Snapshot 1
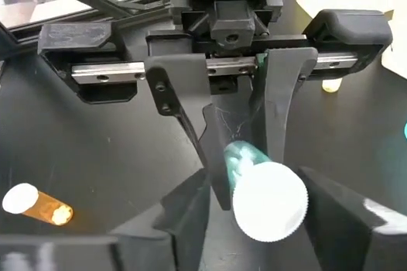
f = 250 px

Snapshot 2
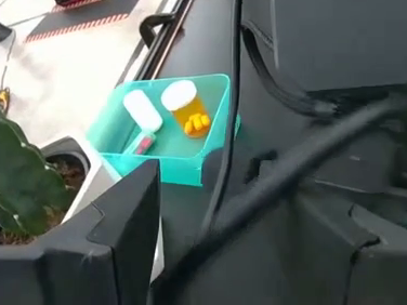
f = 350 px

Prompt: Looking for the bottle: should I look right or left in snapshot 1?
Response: right

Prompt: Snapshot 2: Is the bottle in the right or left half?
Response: left

